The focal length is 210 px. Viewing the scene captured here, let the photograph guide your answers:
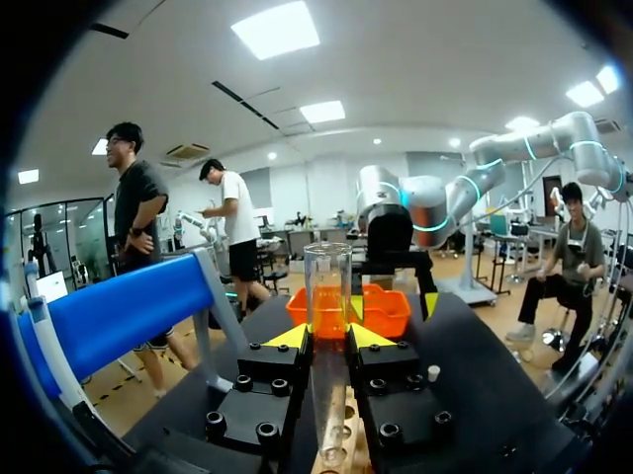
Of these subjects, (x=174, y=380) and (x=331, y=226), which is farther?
(x=331, y=226)

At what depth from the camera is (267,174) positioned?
543.1cm

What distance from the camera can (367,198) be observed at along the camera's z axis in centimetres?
39.2

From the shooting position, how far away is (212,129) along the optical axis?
258.9cm

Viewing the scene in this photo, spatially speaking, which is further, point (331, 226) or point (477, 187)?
point (331, 226)

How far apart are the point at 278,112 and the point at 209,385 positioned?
10.590ft

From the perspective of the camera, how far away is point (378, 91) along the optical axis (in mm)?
2142

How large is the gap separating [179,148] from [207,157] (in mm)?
922

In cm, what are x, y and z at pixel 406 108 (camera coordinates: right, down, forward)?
(123.0, -216.4, 257.4)

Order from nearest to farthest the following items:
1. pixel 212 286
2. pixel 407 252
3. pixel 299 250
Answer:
pixel 212 286 < pixel 407 252 < pixel 299 250

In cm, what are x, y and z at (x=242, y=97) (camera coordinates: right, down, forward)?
(-102.8, -184.1, 193.9)

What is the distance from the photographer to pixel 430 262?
30.0 cm

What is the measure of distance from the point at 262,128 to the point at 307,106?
1.00m

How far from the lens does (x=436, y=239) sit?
1.466ft

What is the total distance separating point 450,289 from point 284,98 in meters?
3.15

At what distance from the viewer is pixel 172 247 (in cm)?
394.1

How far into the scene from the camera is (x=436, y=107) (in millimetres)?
2390
